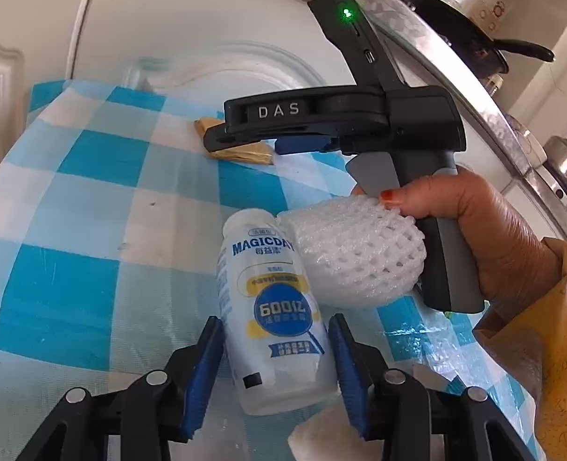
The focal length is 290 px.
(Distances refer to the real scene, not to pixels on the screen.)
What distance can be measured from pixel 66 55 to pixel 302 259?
297 millimetres

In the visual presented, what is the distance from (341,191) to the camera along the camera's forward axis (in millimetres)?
294

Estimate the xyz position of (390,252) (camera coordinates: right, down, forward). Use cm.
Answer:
(5.1, 1.0, 12.9)

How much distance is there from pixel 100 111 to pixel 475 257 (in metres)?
0.288

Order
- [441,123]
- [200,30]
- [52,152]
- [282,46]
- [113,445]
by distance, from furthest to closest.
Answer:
[282,46], [200,30], [52,152], [441,123], [113,445]

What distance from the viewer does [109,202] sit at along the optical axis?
14.2 centimetres

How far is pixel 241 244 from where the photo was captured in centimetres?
12.5

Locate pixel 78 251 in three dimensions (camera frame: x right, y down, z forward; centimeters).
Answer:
(-10.0, 0.8, 11.3)

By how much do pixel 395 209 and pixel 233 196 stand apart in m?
0.112

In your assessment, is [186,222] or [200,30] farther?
[200,30]

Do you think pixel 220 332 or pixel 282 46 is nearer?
pixel 220 332

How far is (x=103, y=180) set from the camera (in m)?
0.149

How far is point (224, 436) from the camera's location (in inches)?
3.69

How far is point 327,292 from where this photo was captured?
0.132 m

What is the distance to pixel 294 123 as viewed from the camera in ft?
0.445

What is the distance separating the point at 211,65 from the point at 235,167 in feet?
0.406

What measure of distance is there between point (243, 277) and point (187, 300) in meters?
0.036

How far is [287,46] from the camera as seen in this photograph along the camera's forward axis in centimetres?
25.0

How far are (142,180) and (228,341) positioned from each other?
119 mm

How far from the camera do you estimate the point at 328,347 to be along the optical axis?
101 mm

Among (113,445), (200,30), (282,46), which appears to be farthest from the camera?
(282,46)

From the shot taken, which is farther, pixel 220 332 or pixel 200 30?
pixel 200 30

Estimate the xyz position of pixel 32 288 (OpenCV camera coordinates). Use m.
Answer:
(-0.111, 0.023, 0.088)
